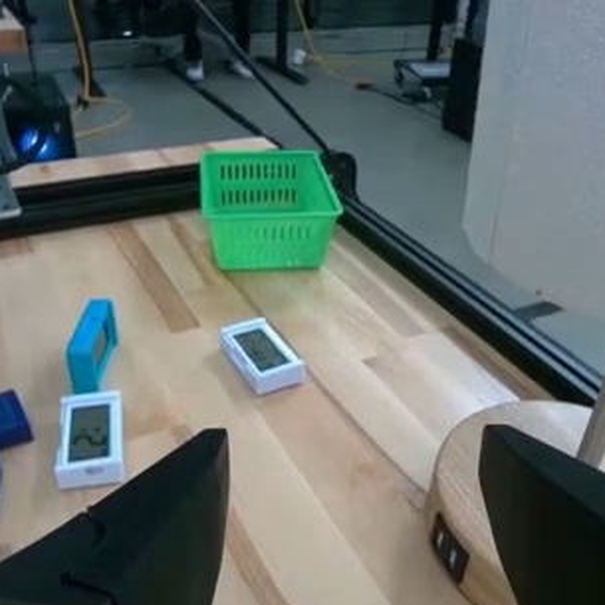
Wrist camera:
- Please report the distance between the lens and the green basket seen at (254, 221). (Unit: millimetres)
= 522
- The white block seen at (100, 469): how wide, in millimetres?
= 34
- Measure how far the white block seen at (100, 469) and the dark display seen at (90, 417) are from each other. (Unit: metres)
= 0.042
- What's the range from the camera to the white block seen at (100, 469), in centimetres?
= 34.6
